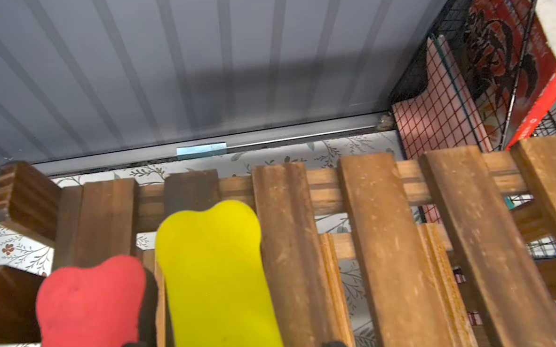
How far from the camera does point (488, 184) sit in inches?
6.23

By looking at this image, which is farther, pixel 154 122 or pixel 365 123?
pixel 365 123

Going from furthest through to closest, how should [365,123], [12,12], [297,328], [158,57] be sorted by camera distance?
[365,123] > [158,57] > [12,12] > [297,328]

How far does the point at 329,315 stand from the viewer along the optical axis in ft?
0.419

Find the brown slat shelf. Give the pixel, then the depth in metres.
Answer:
(388, 263), 0.138 metres

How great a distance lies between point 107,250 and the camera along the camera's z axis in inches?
4.99

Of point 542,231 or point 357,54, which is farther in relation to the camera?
point 357,54

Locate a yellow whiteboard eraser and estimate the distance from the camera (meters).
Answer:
(217, 312), 0.102 meters

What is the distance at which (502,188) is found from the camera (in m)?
0.165

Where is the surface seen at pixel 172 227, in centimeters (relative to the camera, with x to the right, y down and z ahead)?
(-4.0, 1.9, 11.5)

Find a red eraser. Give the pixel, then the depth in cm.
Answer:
(85, 322), 9.6 cm

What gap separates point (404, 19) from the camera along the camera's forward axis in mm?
375

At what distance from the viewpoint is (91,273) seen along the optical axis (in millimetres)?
103

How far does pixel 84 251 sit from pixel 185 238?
2.05 inches

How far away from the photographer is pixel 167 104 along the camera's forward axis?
40.8 cm

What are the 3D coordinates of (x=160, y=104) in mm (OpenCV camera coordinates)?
(-159, -86, 405)

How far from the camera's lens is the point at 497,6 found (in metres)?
0.327

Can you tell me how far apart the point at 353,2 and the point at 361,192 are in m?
0.257

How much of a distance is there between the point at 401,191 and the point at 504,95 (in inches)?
9.36
